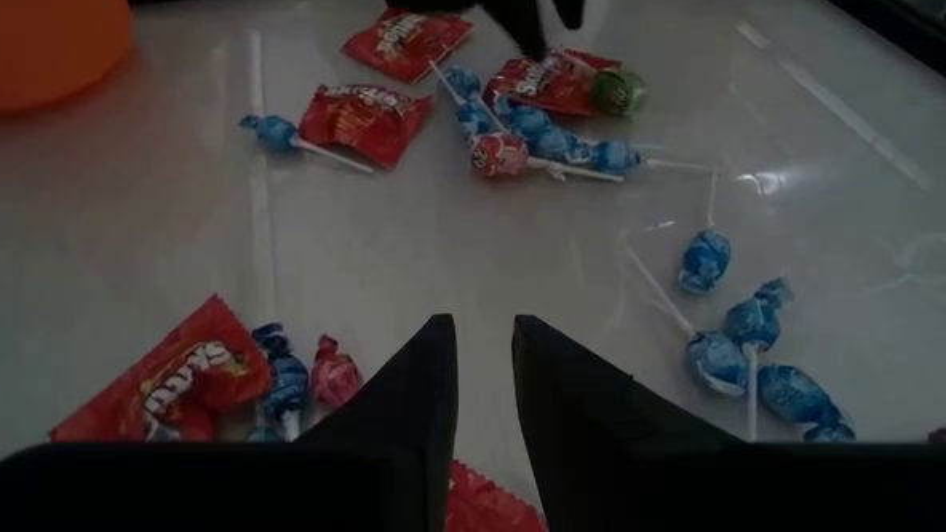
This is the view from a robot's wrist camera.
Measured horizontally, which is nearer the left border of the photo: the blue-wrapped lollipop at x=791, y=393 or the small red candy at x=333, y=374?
the small red candy
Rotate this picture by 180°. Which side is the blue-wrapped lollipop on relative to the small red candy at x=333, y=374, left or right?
left
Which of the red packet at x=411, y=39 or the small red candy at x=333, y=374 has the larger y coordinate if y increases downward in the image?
the small red candy
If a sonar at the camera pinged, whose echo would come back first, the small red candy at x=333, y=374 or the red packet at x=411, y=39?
the small red candy
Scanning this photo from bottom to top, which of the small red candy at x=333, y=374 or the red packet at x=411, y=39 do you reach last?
the red packet
